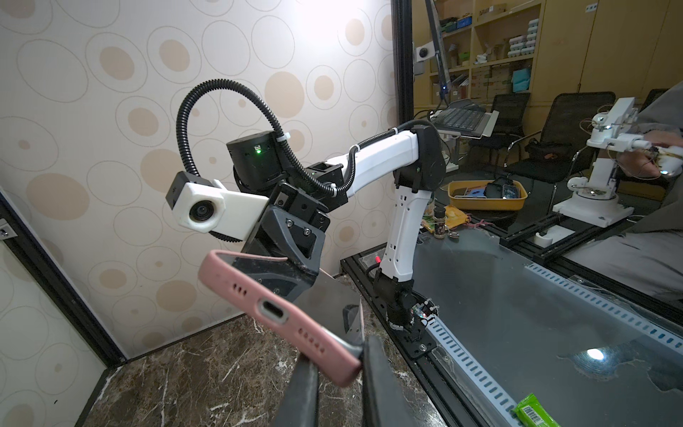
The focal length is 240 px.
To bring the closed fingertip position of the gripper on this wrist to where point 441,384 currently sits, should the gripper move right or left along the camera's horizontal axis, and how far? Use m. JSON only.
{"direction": "right", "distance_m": 0.206}

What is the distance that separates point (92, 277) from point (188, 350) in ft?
1.004

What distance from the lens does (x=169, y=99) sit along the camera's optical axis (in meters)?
0.560

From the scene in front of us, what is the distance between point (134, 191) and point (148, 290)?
0.277m

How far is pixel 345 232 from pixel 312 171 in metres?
0.502

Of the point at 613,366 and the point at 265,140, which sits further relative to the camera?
the point at 613,366

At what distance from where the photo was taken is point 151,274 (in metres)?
0.673

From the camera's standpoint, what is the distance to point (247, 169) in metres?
0.291

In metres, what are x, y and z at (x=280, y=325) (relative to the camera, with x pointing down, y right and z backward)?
(0.034, -0.019, -0.078)

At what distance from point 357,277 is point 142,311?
64.5cm

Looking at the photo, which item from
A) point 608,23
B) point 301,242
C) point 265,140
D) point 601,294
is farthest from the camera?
point 608,23

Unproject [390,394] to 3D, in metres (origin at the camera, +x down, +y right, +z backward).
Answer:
(0.045, 0.014, -0.063)

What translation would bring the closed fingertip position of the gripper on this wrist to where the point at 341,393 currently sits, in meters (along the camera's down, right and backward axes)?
(0.296, 0.006, -0.397)

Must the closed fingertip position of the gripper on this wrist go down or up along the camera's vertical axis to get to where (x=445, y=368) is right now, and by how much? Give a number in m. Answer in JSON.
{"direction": "down", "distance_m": 0.257}

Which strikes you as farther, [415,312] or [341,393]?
[415,312]

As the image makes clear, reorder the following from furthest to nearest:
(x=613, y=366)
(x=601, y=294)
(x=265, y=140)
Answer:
(x=601, y=294) → (x=613, y=366) → (x=265, y=140)

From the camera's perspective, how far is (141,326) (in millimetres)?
709

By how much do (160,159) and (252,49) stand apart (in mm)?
341

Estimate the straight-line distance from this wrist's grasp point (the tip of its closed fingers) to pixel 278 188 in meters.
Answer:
0.186

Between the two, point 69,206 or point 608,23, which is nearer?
point 69,206

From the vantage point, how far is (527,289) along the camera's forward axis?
0.643 metres

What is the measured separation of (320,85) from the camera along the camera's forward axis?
2.185 ft

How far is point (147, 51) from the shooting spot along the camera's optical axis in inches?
20.47

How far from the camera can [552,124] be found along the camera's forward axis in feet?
7.252

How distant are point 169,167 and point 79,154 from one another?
0.171m

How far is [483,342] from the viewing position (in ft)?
1.771

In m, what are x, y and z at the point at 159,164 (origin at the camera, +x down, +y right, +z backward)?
(-0.114, -0.446, -0.595)
